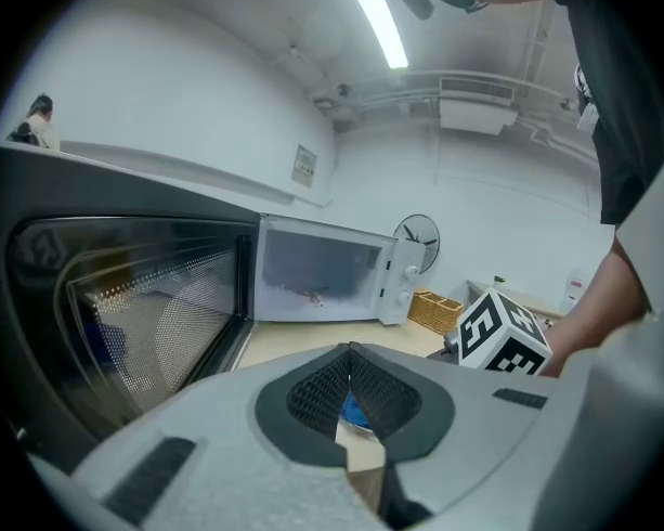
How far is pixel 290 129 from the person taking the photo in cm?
186.9

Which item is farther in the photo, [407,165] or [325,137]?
[325,137]

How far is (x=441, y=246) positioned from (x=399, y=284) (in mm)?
2045

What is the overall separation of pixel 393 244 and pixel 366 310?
0.194 m

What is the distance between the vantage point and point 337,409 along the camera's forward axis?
0.085 metres

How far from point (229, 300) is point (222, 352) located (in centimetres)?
8.2

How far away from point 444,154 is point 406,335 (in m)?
2.683

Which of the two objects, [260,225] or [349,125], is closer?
[260,225]

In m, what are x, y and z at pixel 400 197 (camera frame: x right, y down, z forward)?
(1.008, -1.013, 2.214)

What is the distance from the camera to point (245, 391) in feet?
0.183

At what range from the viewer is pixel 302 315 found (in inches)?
15.22

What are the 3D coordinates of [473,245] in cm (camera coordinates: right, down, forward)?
(186.1, -26.1, 171.8)

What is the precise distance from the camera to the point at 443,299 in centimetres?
50.5

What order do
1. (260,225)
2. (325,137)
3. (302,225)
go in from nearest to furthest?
(260,225)
(302,225)
(325,137)

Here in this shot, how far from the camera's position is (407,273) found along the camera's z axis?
1.300ft

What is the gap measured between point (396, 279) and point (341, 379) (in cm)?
36.3

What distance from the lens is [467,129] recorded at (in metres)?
1.448

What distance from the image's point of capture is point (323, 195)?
111.36 inches

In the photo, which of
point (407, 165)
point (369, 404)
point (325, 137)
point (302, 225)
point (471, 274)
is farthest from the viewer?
point (325, 137)

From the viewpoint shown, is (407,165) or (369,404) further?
(407,165)

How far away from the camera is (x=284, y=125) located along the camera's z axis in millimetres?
1766

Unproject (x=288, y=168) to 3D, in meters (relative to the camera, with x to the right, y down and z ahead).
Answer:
(-0.626, -1.365, 2.092)

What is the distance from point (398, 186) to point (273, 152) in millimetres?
1821
